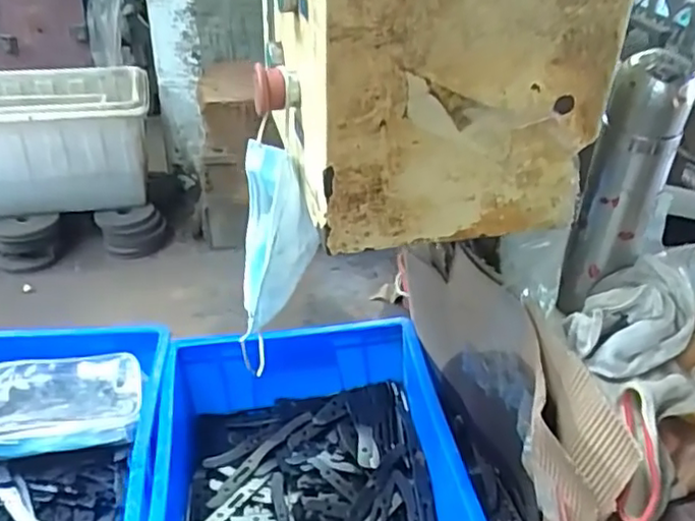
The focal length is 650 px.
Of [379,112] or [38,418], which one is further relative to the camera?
[38,418]

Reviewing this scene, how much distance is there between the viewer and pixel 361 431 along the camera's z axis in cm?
76.7

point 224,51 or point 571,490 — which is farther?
point 224,51

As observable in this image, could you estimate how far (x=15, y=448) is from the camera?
71.1 centimetres

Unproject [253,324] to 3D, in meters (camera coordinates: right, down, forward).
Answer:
(-0.079, 0.054, 0.555)

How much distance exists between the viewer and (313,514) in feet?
2.21

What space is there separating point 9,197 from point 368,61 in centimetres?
202.2

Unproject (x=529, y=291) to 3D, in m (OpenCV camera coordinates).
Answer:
(0.148, 0.025, 0.527)

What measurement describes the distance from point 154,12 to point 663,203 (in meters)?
2.11

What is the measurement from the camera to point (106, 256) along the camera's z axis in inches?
89.81

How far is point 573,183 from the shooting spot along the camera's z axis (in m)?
0.48

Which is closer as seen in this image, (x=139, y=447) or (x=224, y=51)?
(x=139, y=447)

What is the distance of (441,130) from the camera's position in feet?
1.40

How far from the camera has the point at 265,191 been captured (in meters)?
0.57

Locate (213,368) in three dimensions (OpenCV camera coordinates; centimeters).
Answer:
(-16.6, 13.4, 81.7)

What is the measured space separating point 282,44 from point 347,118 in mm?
171

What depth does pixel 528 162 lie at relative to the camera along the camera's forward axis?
46.0 cm

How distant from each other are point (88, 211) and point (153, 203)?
8.69 inches

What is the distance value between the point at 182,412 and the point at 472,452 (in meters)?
0.36

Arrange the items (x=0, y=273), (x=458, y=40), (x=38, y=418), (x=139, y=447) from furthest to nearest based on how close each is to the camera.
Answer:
(x=0, y=273) > (x=38, y=418) > (x=139, y=447) > (x=458, y=40)

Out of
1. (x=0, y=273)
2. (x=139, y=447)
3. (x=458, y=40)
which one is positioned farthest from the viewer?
(x=0, y=273)

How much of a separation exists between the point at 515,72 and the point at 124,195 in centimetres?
192.0

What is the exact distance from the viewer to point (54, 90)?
7.304 feet
